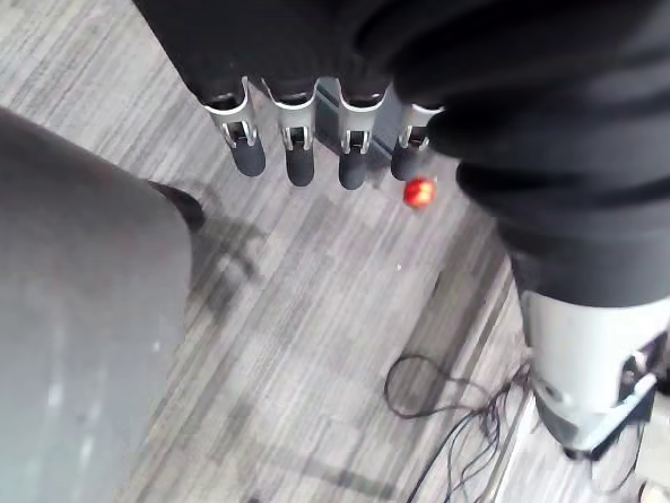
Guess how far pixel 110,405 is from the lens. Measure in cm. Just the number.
11.4

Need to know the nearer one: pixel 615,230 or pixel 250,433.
pixel 615,230

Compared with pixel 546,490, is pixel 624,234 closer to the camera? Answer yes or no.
Yes

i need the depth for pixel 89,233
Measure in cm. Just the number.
11.1

